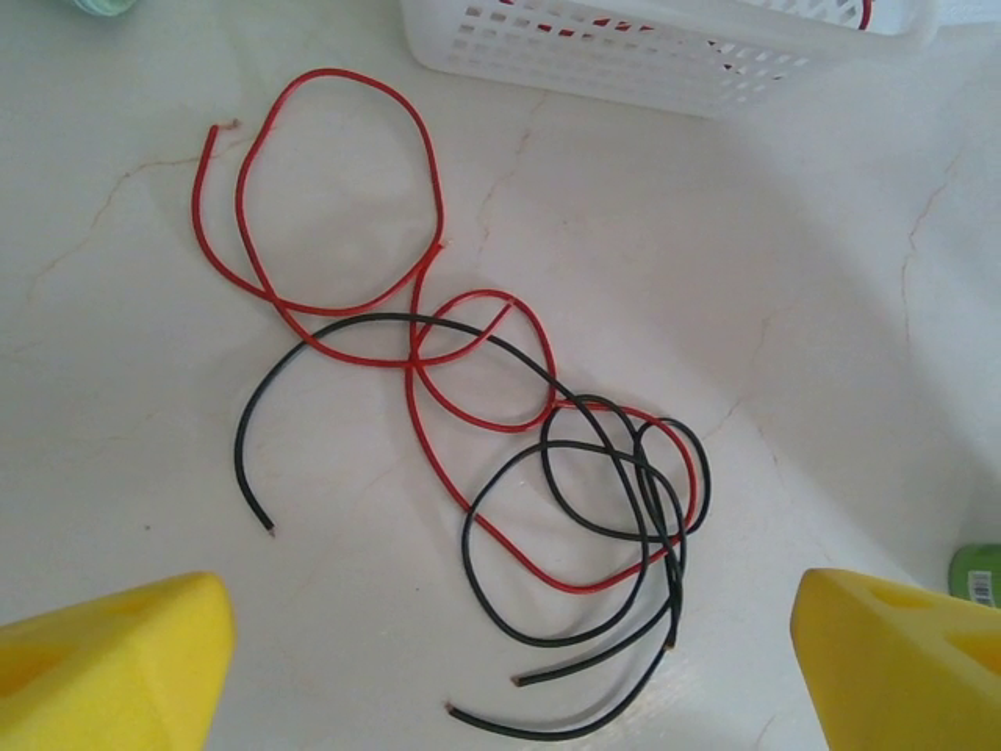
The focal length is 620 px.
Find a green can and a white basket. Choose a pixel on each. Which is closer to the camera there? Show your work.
Green can: pixel (975, 570), depth: about 32.2 cm
White basket: pixel (704, 58), depth: about 28.1 cm
Depths: 28.1 < 32.2
Answer: white basket
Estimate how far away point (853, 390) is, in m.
0.346
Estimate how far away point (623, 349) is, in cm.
30.8
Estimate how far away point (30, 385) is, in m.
0.228
